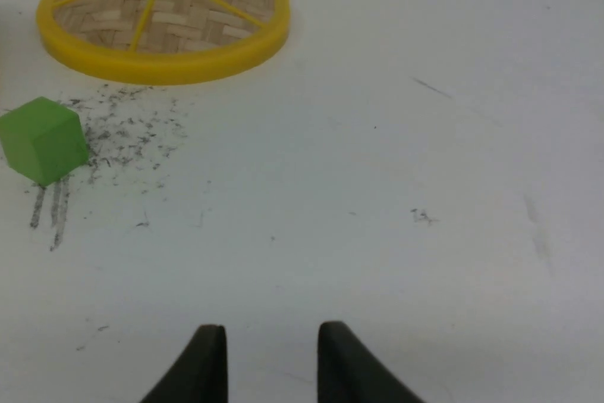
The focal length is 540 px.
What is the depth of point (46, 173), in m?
0.313
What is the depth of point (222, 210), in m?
0.306
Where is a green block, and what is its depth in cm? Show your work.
Location: (40, 131)
Opposite edges: (26, 103), (60, 178)
Span in the image = √((60 - 26)² + (178 - 103)²) = 82 px
Physical span ≈ 4.6 cm
Depth = focal length × physical span / span in the image = 540 × 4.6 / 82 = 30.3 cm
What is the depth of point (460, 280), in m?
0.273
